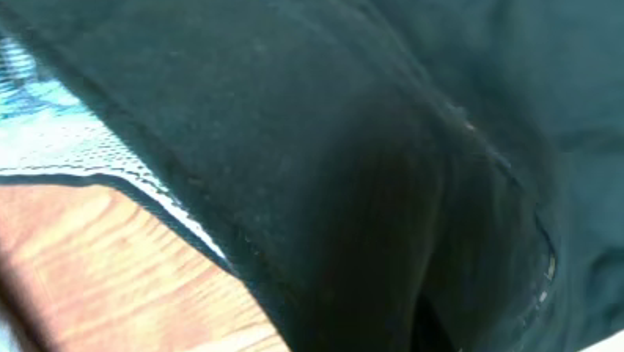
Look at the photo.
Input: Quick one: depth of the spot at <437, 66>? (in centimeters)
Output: Approximately 27.7 centimeters
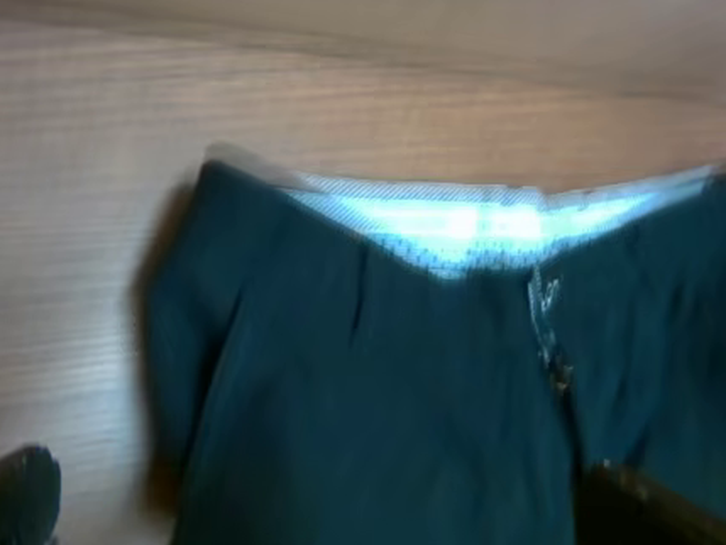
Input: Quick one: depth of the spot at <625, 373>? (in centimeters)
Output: Approximately 35.2 centimeters
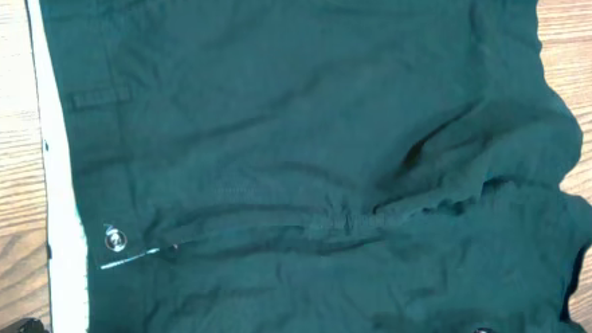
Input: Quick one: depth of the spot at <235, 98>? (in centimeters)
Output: Approximately 37.4 centimeters
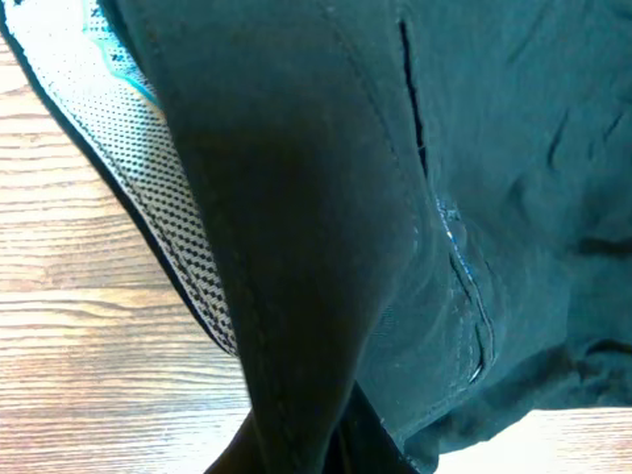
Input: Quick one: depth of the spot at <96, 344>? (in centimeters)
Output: Approximately 24.9 centimeters
